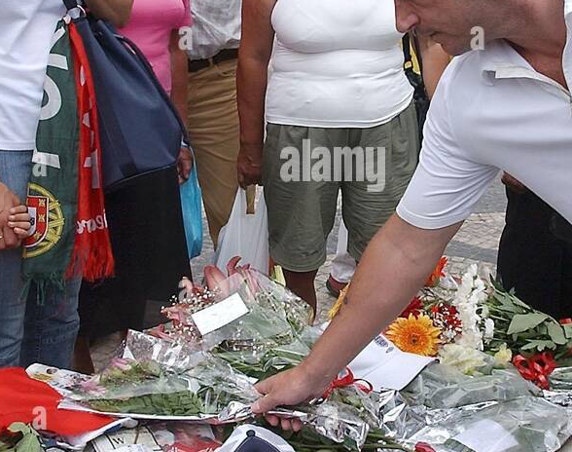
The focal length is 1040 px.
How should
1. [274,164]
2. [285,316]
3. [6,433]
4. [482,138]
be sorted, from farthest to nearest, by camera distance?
[274,164] → [285,316] → [6,433] → [482,138]

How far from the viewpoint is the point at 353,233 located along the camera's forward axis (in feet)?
12.9

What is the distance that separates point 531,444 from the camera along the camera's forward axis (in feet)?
8.64

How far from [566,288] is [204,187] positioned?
159 centimetres

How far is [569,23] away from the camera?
188 centimetres

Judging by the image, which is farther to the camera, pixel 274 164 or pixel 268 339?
pixel 274 164

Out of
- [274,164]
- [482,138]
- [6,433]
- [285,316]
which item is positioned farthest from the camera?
[274,164]

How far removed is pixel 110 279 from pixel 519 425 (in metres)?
1.69

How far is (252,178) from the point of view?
396 centimetres

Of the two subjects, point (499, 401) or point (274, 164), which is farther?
point (274, 164)

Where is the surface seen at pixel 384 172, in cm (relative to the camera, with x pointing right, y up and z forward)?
(36, 19, 379)

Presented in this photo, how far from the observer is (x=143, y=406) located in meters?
2.61

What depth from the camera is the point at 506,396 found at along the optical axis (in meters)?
2.82

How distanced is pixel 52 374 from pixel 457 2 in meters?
1.55

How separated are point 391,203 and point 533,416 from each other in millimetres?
1265

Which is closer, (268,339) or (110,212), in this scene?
(268,339)

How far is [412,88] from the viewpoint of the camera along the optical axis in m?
4.03

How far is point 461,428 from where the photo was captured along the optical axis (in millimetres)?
2681

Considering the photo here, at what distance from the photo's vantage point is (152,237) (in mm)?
3511

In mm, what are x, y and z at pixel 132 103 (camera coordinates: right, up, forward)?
(-459, 367, 3158)

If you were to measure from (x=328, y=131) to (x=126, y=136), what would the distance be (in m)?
0.83

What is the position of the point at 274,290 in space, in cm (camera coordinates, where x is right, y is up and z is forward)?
(-3, -20, 319)

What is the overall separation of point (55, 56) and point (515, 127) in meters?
1.46
